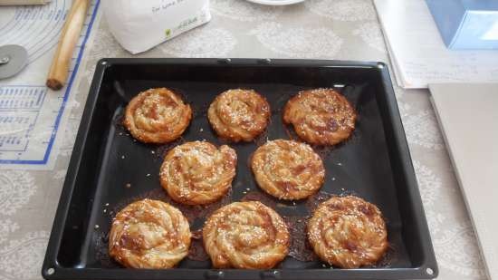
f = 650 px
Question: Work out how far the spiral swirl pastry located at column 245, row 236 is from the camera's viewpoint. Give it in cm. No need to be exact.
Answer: Approx. 82 cm.

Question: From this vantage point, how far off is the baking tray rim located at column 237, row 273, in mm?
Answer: Approx. 757 mm.

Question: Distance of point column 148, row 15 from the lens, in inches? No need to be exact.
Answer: Approx. 38 in.

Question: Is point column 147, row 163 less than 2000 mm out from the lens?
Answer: Yes.

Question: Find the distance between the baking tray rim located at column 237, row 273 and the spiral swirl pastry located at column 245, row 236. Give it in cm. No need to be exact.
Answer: Approx. 7 cm.

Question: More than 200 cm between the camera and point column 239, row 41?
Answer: No.

